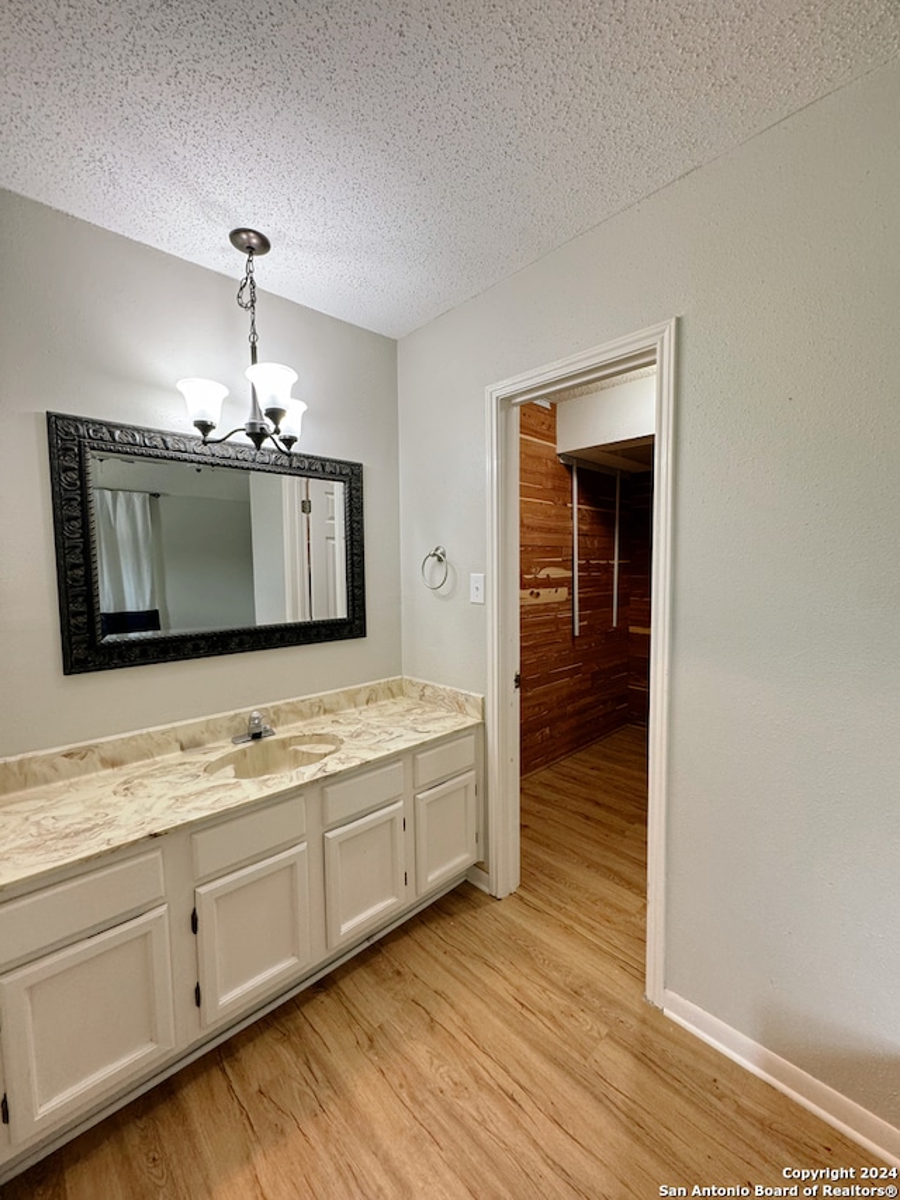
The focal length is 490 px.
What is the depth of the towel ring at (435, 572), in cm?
223.0
